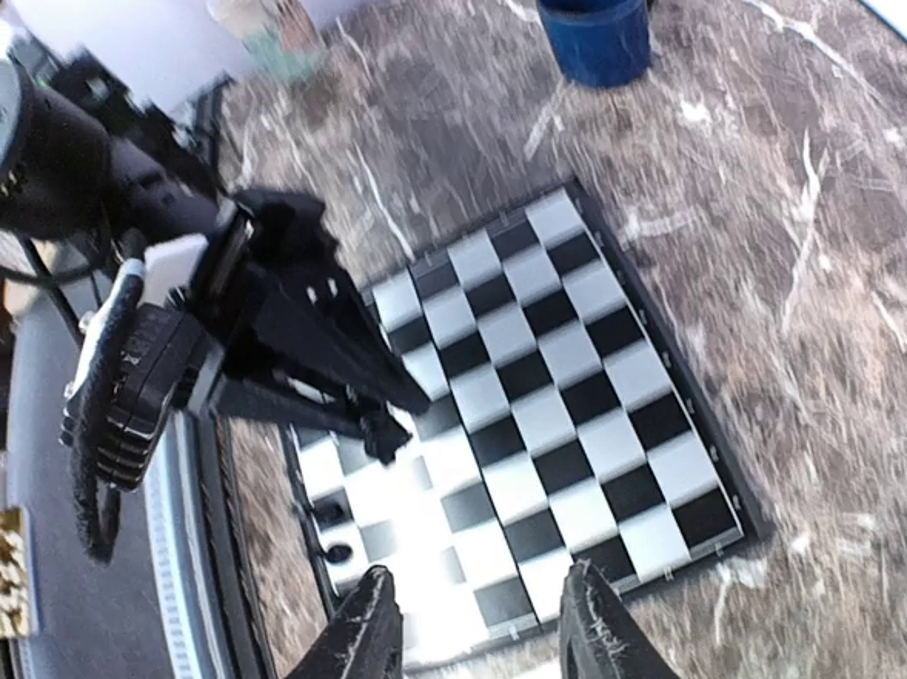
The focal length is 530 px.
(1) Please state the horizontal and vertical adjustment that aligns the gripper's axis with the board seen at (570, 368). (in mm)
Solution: right: 56 mm, down: 78 mm
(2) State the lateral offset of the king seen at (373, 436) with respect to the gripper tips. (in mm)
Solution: left: 42 mm
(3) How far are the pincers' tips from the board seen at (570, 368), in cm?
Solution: 23.7 cm
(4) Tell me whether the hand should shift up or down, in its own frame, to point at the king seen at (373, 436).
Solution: down
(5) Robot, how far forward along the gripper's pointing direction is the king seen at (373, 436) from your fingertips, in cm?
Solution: 9.9 cm
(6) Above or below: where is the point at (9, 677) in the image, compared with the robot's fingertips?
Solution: below
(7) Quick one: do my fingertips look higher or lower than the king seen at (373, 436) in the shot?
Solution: lower
